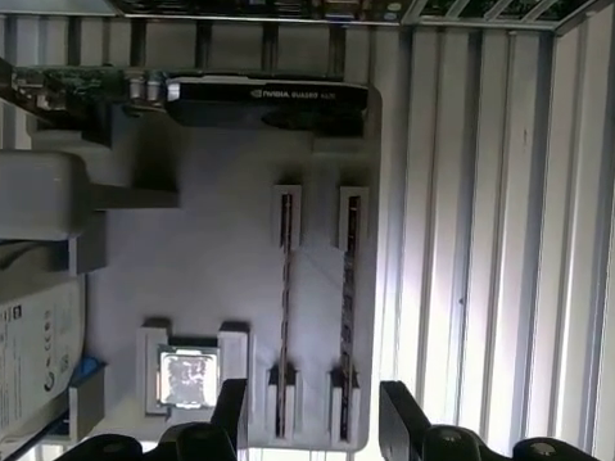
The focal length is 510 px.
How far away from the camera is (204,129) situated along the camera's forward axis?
0.952 feet

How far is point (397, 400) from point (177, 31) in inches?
9.76

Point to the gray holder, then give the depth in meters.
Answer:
[216, 269], 0.295 meters

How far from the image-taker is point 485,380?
308 millimetres

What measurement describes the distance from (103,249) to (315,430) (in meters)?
0.17

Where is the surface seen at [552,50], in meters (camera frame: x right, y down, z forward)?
(0.139, -0.102, 0.295)

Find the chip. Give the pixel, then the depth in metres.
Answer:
(186, 375), 0.287 metres

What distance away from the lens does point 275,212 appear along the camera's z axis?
0.27 m

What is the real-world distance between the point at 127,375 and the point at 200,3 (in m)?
0.22

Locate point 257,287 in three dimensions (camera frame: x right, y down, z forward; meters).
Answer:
(-0.030, 0.033, 0.296)

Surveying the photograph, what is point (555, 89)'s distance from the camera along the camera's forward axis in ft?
0.98

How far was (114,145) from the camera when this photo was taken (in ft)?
0.95

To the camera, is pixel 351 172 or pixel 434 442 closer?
pixel 434 442

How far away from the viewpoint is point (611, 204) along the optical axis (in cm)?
30.3

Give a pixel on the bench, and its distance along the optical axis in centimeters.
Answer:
(484,244), 30.3 centimeters

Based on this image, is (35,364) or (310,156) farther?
(310,156)

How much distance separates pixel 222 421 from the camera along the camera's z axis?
119 millimetres

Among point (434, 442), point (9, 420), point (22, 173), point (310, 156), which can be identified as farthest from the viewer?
point (310, 156)

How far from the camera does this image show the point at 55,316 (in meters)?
0.26

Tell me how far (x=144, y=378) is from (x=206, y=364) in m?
0.04

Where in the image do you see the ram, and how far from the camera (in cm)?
[346,295], 29.7 cm
